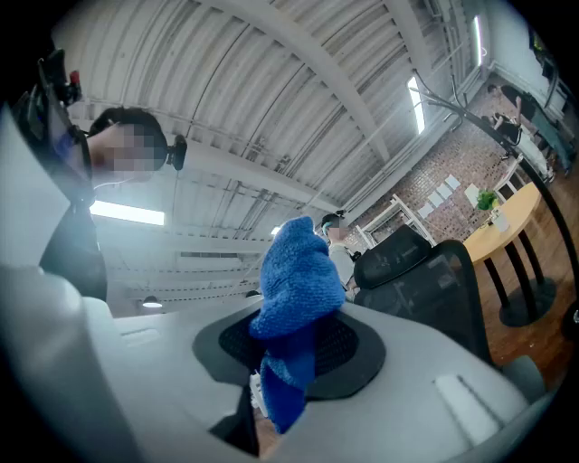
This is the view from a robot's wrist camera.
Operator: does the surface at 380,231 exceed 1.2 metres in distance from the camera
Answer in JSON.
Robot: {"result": true}
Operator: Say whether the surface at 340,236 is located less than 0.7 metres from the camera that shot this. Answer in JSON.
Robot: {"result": false}
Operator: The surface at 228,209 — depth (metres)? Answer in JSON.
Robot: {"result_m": 2.31}
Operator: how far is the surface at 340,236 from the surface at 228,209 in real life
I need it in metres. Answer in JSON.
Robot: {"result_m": 2.00}
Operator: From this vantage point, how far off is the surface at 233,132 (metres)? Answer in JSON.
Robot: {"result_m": 1.38}
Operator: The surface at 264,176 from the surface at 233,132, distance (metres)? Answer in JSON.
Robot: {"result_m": 0.68}
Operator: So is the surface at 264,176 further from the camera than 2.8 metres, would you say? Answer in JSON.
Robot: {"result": false}
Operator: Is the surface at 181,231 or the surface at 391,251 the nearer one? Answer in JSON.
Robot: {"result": "surface at 391,251"}
